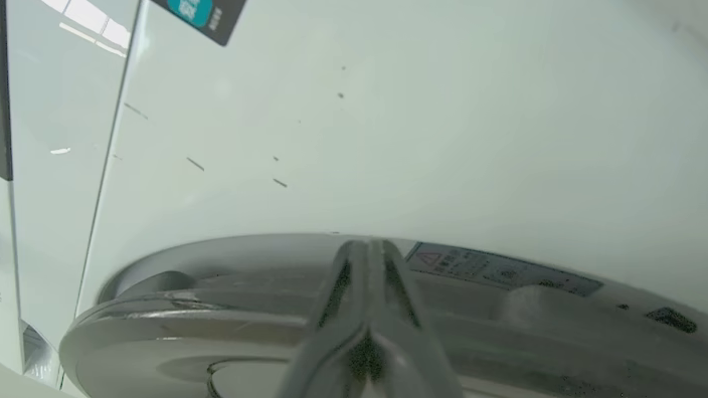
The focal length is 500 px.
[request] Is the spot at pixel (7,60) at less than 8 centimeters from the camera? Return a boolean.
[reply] false
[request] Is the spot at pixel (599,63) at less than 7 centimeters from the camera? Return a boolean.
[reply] false
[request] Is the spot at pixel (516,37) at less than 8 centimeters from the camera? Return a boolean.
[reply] false
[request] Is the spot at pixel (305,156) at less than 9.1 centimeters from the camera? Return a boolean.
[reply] false
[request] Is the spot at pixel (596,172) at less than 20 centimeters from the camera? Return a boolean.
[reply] true
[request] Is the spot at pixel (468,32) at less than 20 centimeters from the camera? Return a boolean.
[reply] true
